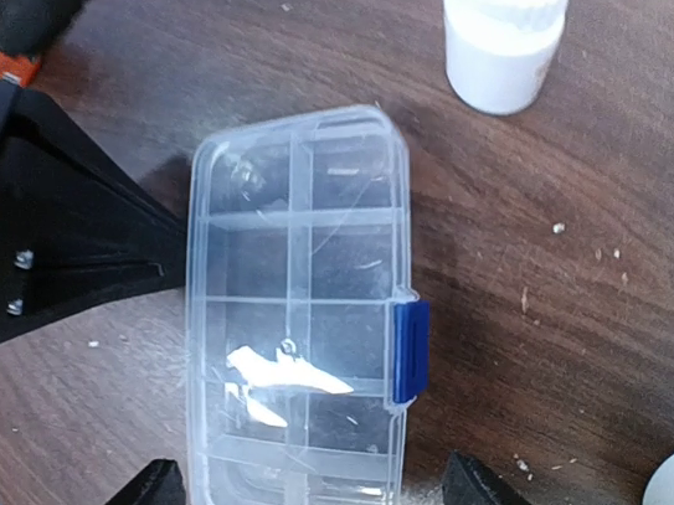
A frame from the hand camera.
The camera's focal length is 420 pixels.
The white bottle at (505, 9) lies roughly 11.7 cm from the fingertips.
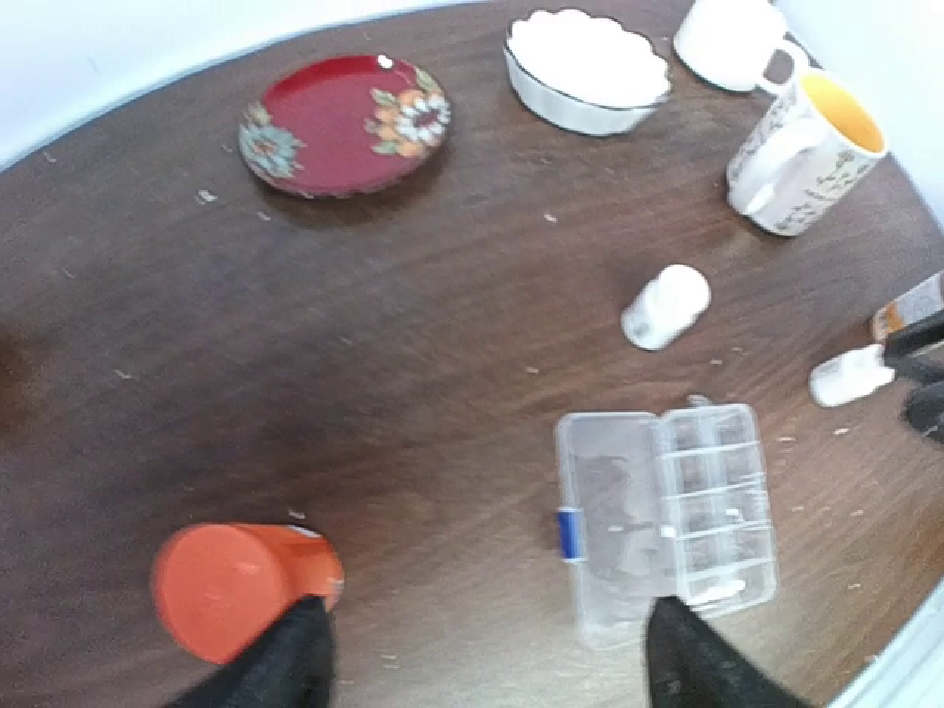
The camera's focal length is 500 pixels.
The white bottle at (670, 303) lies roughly 21.6 cm from the fingertips.
